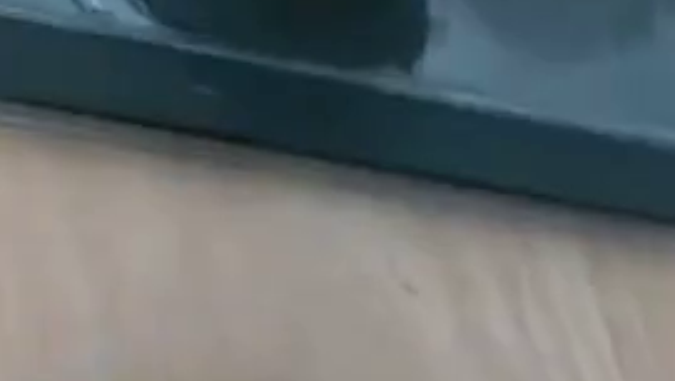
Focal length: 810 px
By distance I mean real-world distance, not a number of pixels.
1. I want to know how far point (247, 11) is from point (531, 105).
That's roughly 4.7 centimeters.
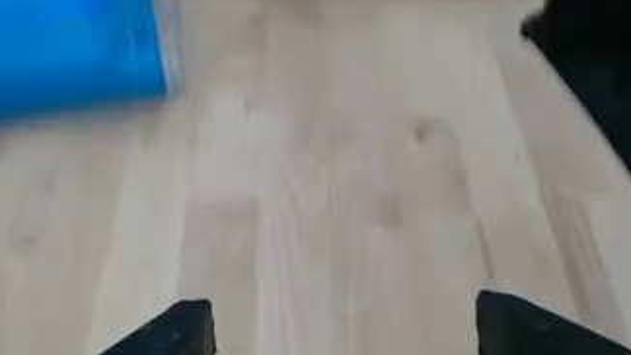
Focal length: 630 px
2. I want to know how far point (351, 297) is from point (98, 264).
That's roughly 15.8 centimeters.
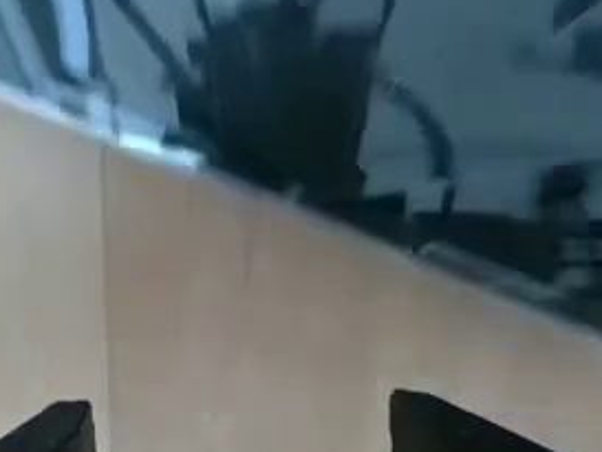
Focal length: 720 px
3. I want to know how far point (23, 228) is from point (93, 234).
That's roughly 1.3 centimeters.
